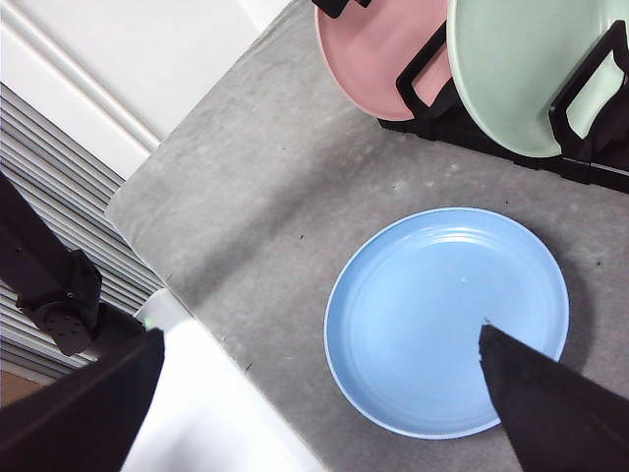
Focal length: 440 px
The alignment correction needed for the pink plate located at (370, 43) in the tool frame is 53 mm right and 91 mm up.
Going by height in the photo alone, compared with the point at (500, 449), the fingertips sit higher.
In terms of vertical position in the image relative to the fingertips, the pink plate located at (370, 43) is further up.
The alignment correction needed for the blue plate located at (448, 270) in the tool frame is 112 mm right and 100 mm down.
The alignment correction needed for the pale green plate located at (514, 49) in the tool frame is 158 mm right and 81 mm up.
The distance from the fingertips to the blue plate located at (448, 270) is 292 mm.
